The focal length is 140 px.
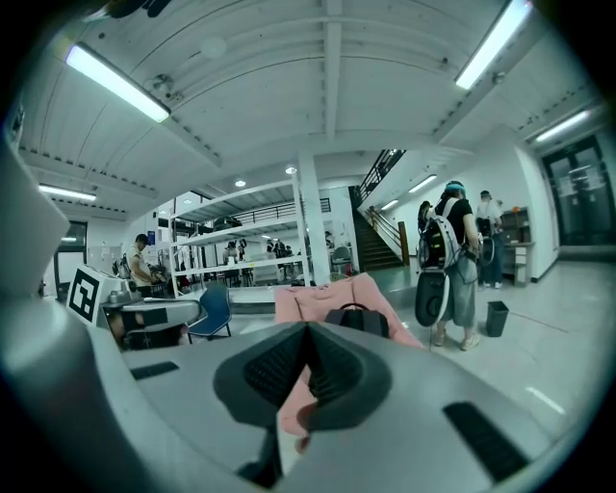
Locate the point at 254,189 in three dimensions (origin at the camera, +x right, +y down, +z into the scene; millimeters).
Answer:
(-608, -680, 1546)

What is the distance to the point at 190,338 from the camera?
1.130m

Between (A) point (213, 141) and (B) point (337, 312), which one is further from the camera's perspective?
(A) point (213, 141)

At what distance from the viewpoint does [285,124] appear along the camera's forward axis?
5.618 feet

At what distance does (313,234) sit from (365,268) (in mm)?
2584

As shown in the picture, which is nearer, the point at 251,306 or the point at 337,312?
the point at 337,312

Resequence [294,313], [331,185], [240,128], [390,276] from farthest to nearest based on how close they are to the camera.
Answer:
1. [331,185]
2. [390,276]
3. [240,128]
4. [294,313]

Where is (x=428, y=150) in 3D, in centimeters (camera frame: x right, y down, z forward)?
(227.7, -184.0, 194.9)

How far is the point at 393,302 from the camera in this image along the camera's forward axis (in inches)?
79.22

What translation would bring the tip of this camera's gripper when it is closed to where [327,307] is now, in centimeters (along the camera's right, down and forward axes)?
(12.7, 30.0, 72.0)

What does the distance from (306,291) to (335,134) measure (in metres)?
2.403

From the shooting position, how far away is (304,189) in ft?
6.571

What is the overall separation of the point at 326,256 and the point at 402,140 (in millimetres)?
2366

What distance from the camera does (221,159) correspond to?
7.028 feet

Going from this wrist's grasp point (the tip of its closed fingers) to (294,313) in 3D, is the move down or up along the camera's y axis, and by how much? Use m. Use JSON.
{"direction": "down", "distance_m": 0.318}

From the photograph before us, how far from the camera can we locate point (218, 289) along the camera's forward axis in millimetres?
1550

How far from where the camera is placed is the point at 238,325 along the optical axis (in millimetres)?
1793

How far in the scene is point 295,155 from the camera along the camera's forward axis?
2.074 metres

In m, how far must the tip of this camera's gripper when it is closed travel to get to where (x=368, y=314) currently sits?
0.624

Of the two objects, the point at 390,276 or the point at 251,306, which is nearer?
the point at 251,306

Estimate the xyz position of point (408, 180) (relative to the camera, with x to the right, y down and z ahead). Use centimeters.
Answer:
(313.4, -211.2, 374.8)

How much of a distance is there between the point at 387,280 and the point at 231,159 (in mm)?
3669

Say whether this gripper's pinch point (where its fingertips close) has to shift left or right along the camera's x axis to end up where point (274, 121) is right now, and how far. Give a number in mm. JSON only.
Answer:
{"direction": "left", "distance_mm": 449}

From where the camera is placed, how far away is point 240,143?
6.251ft

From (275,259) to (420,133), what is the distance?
322.2 centimetres

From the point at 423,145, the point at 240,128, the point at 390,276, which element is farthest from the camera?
the point at 390,276

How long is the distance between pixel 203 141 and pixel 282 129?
120.5 cm
